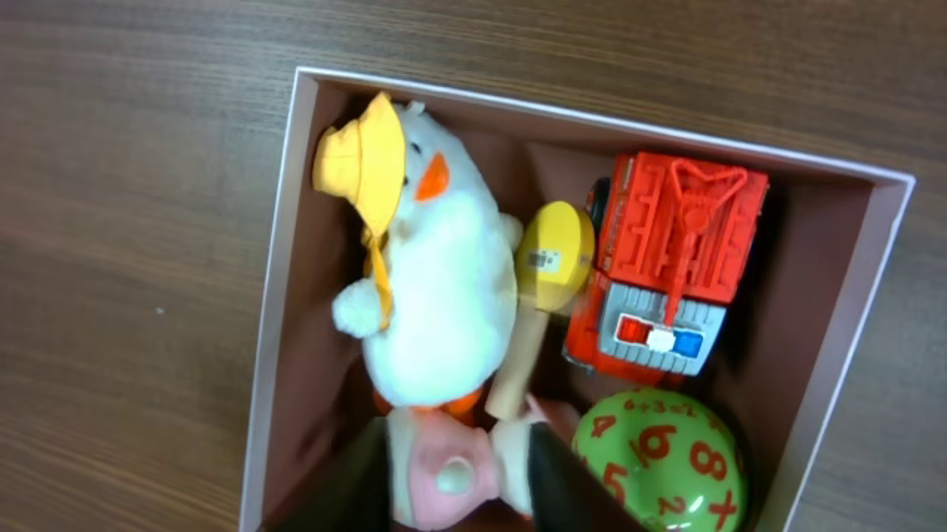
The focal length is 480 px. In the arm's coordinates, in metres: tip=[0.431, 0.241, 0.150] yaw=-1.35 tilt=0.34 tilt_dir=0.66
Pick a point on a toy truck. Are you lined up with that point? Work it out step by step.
Toy truck: pixel (685, 201)
Going straight down, the gripper lands at: (507, 322)
Error right in the image ≈ 0.060 m
Error up in the image ≈ 0.048 m
Image right, in the arm's axes = (cos(yaw), sin(yaw)) = (cos(-1.35), sin(-1.35)) = (0.219, -0.976)
Image up, in the arm's axes = (-sin(yaw), cos(yaw)) = (0.976, 0.219)
Move = error right × image right + error up × image up = 0.060 × (0.219, -0.976) + 0.048 × (0.976, 0.219) = (0.060, -0.048) m
New position = tip + move = (0.431, 0.241) + (0.060, -0.048) = (0.491, 0.193) m
Length of the move = √(0.060² + (-0.048)²) = 0.077 m
Lined up (within 0.02 m)? 0.077 ≥ 0.02, so no
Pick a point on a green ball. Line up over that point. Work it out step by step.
Green ball: pixel (653, 442)
Going straight down, the gripper lands at: (507, 322)
Error right in the image ≈ 0.054 m
Error up in the image ≈ -0.036 m
Image right, in the arm's axes = (cos(yaw), sin(yaw)) = (cos(-1.35), sin(-1.35)) = (0.219, -0.976)
Image up, in the arm's axes = (-sin(yaw), cos(yaw)) = (0.976, 0.219)
Move = error right × image right + error up × image up = 0.054 × (0.219, -0.976) + (-0.036) × (0.976, 0.219) = (-0.023, -0.061) m
New position = tip + move = (0.431, 0.241) + (-0.023, -0.061) = (0.408, 0.180) m
Length of the move = √((-0.023)² + (-0.061)²) = 0.065 m
Lined up before moving (within 0.02 m)? 0.065 ≥ 0.02, so no
